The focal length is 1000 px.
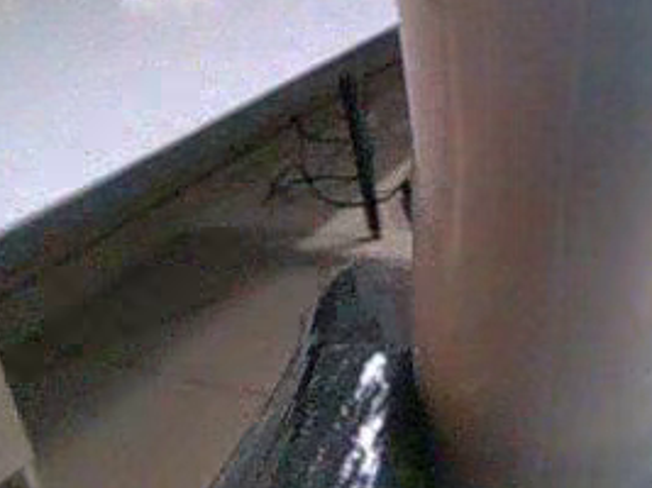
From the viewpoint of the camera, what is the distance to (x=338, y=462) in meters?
0.061

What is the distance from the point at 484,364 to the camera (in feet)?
0.208

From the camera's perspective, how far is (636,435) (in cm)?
6.5

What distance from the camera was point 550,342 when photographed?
60 mm

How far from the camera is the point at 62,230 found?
54.2 centimetres

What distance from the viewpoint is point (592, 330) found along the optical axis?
0.194ft

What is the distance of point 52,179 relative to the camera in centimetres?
56.1

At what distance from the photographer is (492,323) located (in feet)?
0.201
